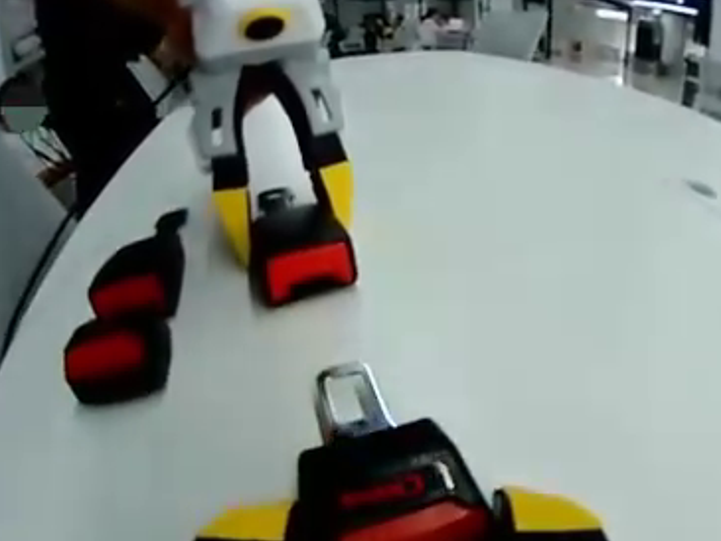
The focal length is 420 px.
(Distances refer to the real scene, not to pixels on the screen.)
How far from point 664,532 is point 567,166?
34.3 centimetres

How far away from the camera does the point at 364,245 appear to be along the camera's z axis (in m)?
0.258

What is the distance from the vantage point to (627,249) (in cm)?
23.3

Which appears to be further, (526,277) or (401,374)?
(526,277)

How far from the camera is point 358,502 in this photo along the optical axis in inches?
3.65

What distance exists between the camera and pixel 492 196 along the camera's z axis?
306 millimetres

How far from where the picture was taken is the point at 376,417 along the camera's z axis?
141 millimetres

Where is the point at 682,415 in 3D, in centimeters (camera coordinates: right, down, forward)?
(13.4, 5.7, 12.8)

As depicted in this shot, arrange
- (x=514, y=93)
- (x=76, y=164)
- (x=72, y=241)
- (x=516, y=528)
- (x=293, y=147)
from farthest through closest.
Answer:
(x=76, y=164), (x=514, y=93), (x=293, y=147), (x=72, y=241), (x=516, y=528)

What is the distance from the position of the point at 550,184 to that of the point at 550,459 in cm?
25.9

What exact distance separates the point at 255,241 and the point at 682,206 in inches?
13.72

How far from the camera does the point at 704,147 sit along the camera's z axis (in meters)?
0.466

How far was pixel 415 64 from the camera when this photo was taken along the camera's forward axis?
3.681ft

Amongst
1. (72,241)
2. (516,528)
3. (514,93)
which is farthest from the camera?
(514,93)

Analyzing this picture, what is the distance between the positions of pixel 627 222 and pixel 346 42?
630.9cm

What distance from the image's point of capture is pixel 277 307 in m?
0.214

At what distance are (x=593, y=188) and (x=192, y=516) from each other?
36.2 centimetres

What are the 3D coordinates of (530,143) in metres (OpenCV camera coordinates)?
(0.187, -0.147, 0.426)

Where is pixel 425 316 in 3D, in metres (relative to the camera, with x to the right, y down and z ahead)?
(0.031, 0.022, 0.197)

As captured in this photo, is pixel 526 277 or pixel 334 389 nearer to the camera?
pixel 334 389

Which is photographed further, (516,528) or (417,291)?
(417,291)

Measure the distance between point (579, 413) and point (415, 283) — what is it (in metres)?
0.110

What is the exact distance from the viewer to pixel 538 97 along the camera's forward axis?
0.659 m
